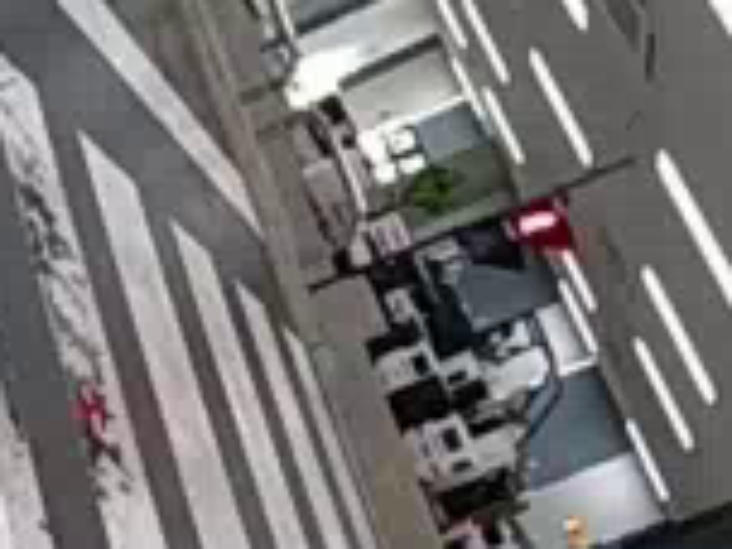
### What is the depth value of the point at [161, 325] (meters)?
4.005 meters or so.

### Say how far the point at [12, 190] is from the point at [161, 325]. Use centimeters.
Roughly 105.8 centimeters.

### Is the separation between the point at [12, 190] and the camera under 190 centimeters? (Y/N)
N

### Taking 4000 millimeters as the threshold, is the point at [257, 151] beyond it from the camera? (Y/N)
Y

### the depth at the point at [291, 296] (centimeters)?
723.3 centimeters from the camera.

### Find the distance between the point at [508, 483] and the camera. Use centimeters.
974.8 centimeters or so.

